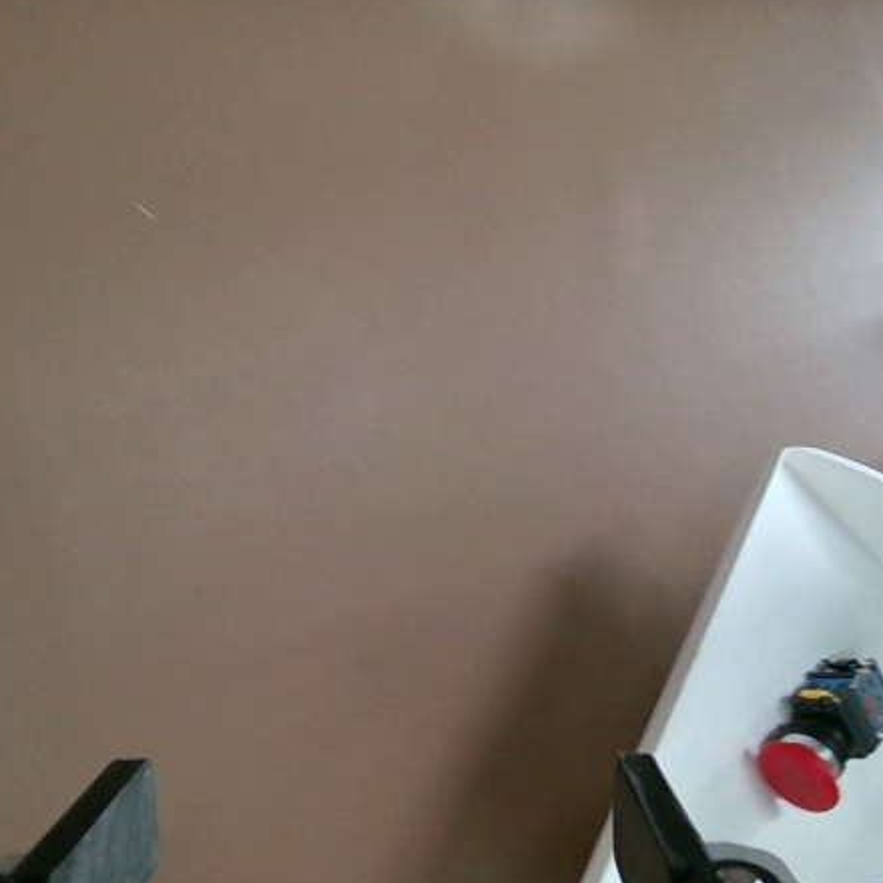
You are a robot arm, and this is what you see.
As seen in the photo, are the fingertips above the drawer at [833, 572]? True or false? False
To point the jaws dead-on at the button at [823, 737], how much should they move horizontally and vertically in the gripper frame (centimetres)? Right 19.3 centimetres, down 7.7 centimetres
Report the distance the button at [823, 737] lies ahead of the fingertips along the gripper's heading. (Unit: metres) 0.196 metres
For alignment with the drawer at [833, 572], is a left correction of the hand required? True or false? False
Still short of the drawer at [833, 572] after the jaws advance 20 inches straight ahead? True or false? False
